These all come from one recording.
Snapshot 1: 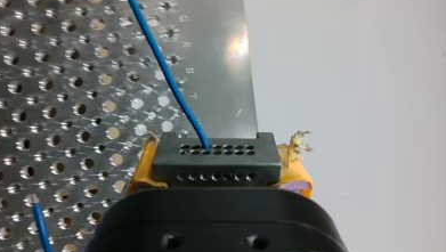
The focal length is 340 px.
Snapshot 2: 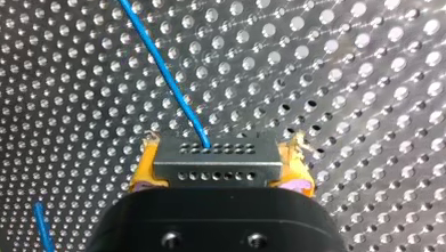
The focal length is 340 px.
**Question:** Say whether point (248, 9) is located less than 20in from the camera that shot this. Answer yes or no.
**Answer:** yes

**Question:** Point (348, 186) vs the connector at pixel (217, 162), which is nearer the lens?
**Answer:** the connector at pixel (217, 162)

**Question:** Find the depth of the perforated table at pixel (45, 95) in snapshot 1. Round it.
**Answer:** approximately 10in

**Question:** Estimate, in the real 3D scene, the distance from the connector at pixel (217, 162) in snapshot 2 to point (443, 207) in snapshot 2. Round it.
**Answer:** approximately 9in

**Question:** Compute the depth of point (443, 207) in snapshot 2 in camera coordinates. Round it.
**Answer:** approximately 10in

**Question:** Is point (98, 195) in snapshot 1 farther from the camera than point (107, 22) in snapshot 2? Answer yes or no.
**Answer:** no

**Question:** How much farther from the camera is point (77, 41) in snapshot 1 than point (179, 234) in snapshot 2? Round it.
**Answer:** 7in

